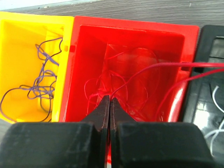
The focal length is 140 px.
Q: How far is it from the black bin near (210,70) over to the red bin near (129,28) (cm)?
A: 7.7
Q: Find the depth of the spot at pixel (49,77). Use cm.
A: 24.3
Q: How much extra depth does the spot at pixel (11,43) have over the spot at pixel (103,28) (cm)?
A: 5.7
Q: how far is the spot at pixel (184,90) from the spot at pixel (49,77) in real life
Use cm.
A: 21.5
